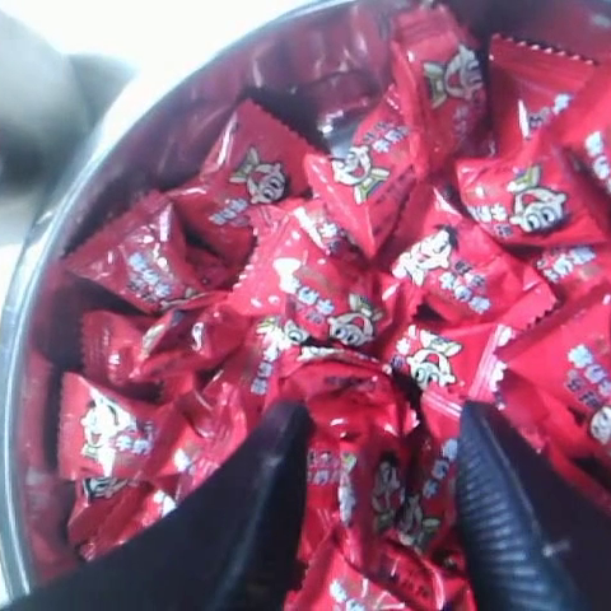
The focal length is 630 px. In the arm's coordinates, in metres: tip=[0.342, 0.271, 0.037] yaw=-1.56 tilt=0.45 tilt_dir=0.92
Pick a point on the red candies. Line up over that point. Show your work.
Red candies: pixel (364, 311)
Spot straight below the gripper: (421, 409)
Error right in the image ≈ -0.014 m
Error up in the image ≈ 0.022 m
Image right, in the arm's axes = (cos(yaw), sin(yaw)) = (cos(-1.56), sin(-1.56)) = (0.011, -1.000)
Image up, in the arm's axes = (-sin(yaw), cos(yaw)) = (1.000, 0.011)
Move = error right × image right + error up × image up = -0.014 × (0.011, -1.000) + 0.022 × (1.000, 0.011) = (0.022, 0.014) m
New position = tip + move = (0.342, 0.271) + (0.022, 0.014) = (0.364, 0.285) m
Length of the move = √(0.022² + 0.014²) = 0.026 m
Lined up before the move (within 0.02 m)? 0.026 ≥ 0.02, so no
